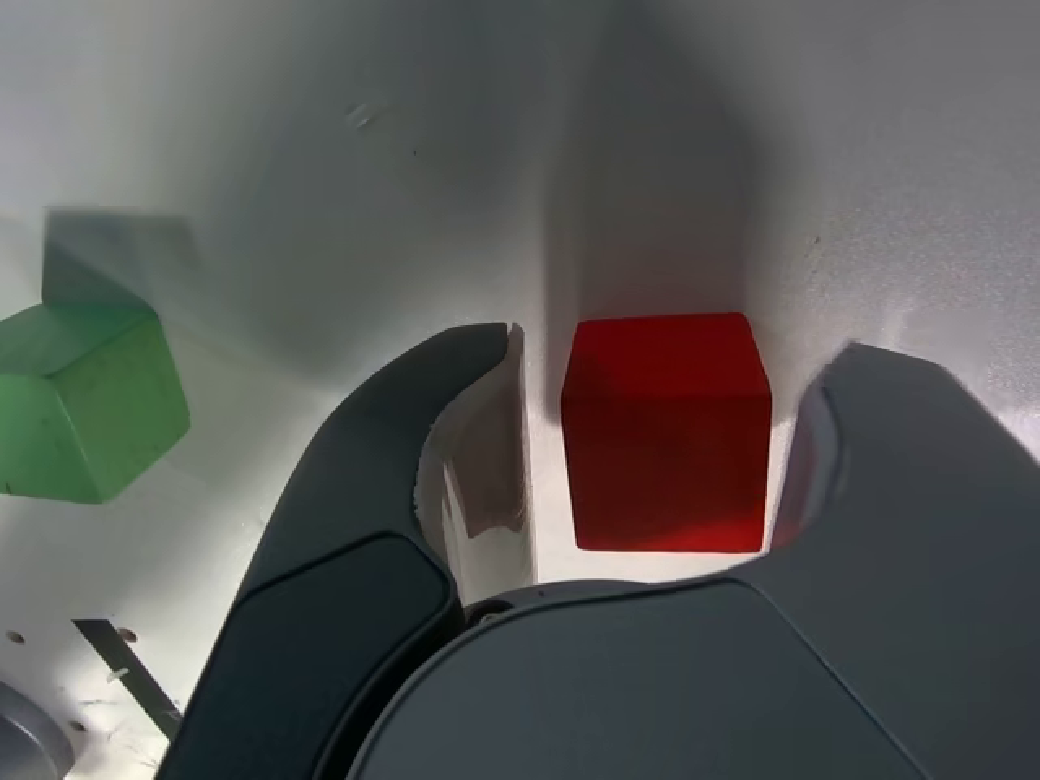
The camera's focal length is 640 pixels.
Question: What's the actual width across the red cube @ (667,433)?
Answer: approximately 0.038 m

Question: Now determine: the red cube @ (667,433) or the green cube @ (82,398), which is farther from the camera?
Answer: the green cube

